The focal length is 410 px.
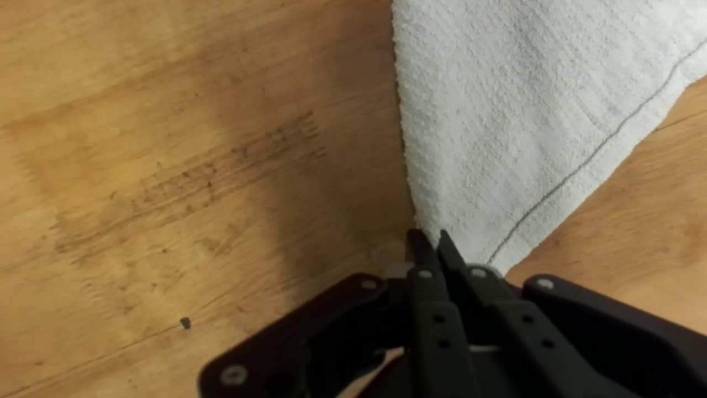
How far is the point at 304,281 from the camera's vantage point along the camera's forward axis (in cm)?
20.5

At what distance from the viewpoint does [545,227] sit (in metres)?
0.200

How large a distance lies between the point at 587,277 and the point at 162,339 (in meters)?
0.223

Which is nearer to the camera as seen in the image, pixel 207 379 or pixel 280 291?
pixel 207 379

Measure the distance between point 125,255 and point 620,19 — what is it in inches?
9.99

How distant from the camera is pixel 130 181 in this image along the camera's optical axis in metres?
0.190

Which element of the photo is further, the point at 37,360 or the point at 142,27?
the point at 37,360

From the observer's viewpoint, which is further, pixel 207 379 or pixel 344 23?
pixel 344 23

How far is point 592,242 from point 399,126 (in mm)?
118

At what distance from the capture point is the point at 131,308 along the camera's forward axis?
202 mm

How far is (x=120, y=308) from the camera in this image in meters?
0.202

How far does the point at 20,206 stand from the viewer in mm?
189

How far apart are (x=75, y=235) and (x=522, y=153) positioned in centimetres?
21.5

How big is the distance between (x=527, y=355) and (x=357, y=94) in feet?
0.445

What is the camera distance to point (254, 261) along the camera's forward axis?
20.1 centimetres

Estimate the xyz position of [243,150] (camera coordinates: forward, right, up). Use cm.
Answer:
(19.0, -5.2, 2.4)

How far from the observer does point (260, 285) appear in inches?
8.02

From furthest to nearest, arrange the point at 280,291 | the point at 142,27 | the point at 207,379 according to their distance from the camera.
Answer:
the point at 280,291 → the point at 142,27 → the point at 207,379

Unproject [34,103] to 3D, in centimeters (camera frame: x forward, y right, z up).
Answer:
(18.0, -14.2, 4.4)

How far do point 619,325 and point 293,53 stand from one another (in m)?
0.158

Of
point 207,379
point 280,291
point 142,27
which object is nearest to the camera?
point 207,379

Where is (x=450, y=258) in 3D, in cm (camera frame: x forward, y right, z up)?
(14.2, 3.3, -2.0)

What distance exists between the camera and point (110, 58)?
0.178 meters
